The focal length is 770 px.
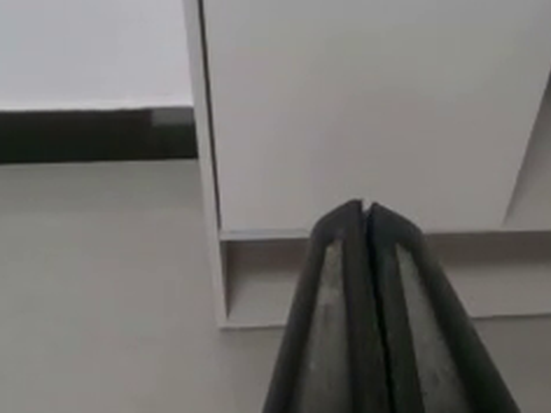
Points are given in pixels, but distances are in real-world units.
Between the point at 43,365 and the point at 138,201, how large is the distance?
16.8 cm

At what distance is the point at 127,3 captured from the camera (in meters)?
0.607

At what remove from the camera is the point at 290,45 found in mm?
405

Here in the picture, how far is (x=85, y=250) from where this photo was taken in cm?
63.5

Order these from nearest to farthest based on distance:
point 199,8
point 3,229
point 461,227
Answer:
point 199,8 → point 461,227 → point 3,229

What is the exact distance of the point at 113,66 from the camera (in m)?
0.644

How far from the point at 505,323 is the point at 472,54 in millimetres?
266

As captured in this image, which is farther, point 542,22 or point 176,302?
point 176,302

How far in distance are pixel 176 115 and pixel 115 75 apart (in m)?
0.061

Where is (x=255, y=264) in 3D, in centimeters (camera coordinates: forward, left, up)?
(60.4, 1.6, -4.6)

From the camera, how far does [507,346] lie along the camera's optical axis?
1.927ft

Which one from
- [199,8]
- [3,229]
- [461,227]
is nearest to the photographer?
[199,8]

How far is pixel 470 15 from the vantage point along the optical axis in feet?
1.305

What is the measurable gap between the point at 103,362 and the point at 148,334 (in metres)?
0.039

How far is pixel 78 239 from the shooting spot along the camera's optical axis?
0.642 meters

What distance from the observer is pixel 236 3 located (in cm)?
38.6

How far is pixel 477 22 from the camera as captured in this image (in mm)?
401

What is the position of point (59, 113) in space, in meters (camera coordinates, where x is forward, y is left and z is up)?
(0.666, 0.185, 0.079)

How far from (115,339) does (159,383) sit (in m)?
0.053

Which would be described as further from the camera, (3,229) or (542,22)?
(3,229)

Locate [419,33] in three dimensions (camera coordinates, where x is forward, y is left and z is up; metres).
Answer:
(0.404, -0.075, 0.090)

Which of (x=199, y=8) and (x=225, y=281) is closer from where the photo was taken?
(x=199, y=8)

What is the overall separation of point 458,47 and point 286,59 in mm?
93
